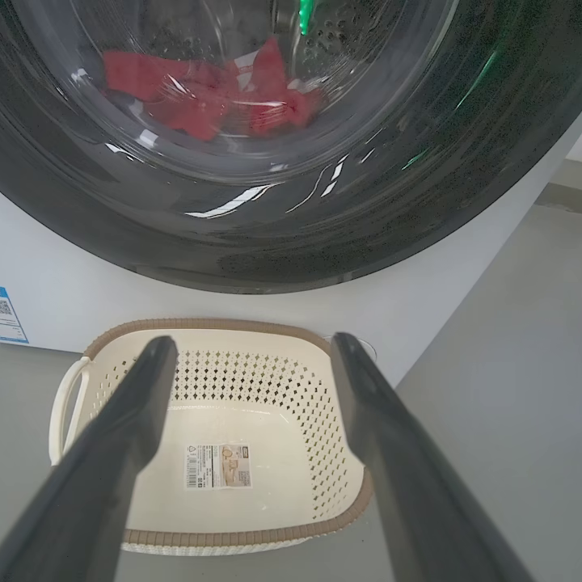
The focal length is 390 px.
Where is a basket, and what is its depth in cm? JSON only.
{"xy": [255, 405], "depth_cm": 52.0}
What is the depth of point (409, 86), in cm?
29.1
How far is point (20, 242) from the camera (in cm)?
39.9
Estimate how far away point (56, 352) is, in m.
0.55
